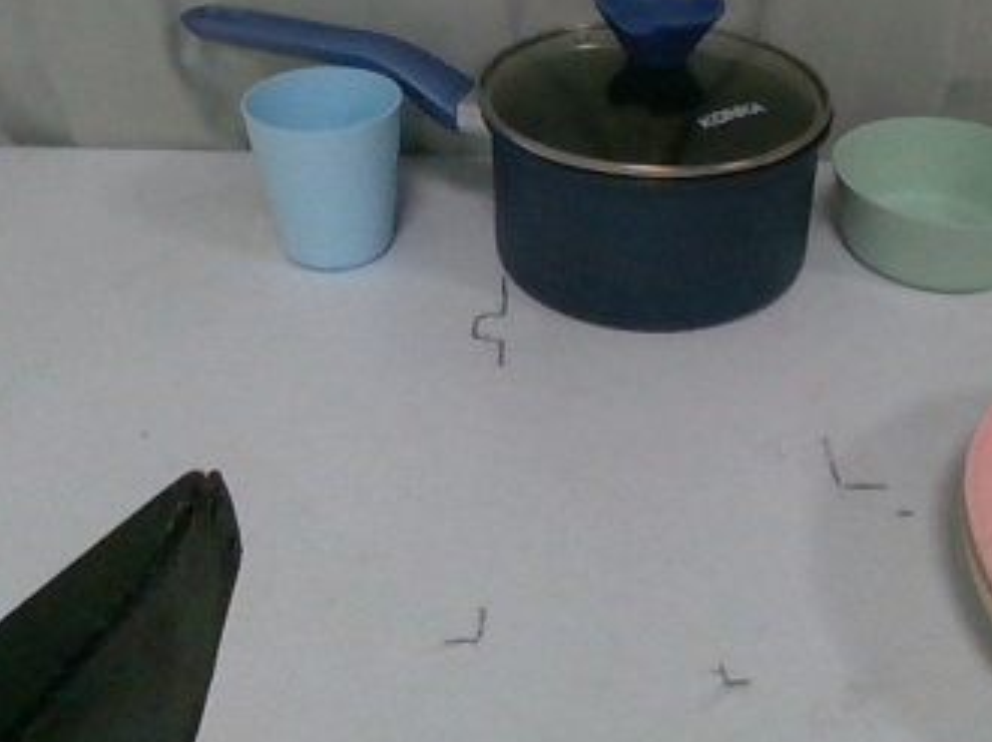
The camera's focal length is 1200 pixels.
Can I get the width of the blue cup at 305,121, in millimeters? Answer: 64 millimeters
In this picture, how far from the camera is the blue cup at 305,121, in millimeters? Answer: 609 millimeters
